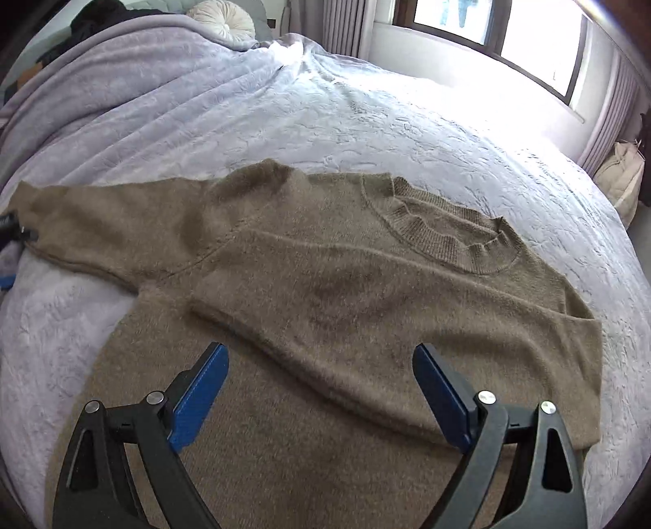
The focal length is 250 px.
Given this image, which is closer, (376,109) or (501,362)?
(501,362)

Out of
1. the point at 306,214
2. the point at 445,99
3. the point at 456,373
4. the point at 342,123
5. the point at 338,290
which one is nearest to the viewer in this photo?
the point at 456,373

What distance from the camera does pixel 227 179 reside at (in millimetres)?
224

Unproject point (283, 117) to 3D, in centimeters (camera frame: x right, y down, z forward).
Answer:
(-6.2, -28.1, 37.1)

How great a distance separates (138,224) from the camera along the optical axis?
19.7cm

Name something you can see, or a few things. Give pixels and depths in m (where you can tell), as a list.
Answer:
- round cushion (221, 17)
- beige bag (621, 179)
- brown knit sweater (345, 293): 0.162 m
- pale lilac embossed bedspread (366, 122): 0.366 m
- window (488, 24)
- plush lilac blanket (101, 73)

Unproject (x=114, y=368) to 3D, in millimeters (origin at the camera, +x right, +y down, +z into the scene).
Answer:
(-136, 60, 117)

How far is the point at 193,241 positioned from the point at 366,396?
0.567 ft

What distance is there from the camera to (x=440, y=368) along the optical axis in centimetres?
8.3

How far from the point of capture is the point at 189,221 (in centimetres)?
20.2

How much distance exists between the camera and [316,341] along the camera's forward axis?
0.145m

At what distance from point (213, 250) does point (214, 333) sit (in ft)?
0.232

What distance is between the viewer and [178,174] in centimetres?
25.2

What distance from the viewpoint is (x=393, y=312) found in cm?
15.7

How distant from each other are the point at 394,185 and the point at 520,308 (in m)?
0.172

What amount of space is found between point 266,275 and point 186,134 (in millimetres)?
341

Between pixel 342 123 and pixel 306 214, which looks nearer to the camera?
pixel 306 214

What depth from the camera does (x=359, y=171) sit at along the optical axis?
0.853 ft
